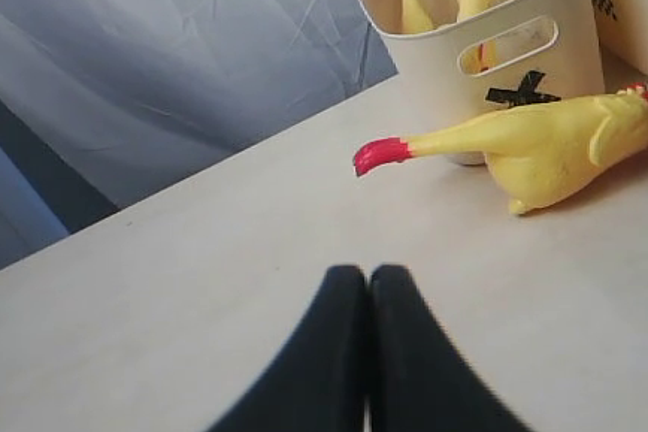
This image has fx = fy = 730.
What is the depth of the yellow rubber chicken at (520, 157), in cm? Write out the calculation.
Physical span ≈ 7.7 cm
Endpoints: (508, 109), (533, 208)
Apparent span = √((533 - 508)² + (208 - 109)²) = 102 px
Depth = focal length · physical span / apparent span = 730 · 7.7 / 102 = 55.1 cm
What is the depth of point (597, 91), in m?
0.626
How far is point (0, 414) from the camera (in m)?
0.605
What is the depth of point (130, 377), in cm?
58.6
